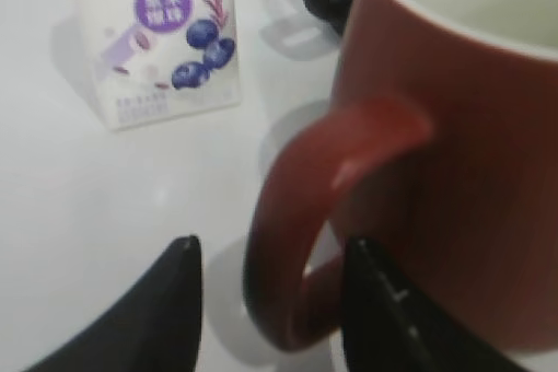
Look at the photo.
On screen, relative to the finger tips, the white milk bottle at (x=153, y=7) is higher.
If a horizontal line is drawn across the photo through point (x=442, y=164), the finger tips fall below it.
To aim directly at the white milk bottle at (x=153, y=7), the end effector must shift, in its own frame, up.
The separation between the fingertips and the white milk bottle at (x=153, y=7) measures 10.1cm.
